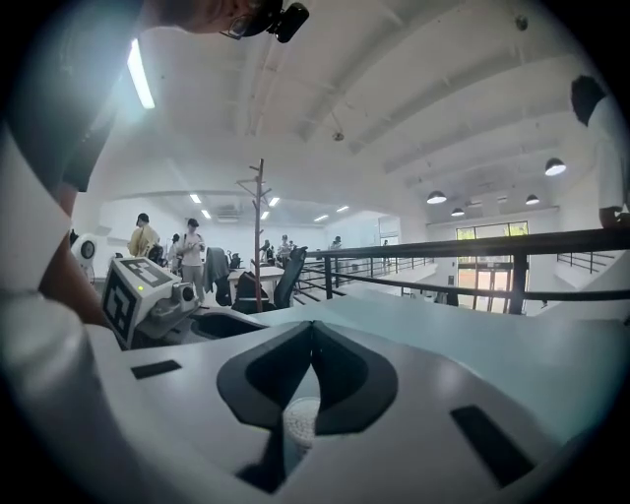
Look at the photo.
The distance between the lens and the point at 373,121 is 8.4 ft.
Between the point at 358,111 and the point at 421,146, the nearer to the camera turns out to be the point at 358,111.
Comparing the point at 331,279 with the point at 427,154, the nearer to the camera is the point at 331,279.
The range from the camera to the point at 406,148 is 10.4 ft.
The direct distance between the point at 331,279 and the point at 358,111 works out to 10.7 ft.
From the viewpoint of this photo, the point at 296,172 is 10.3 ft away.
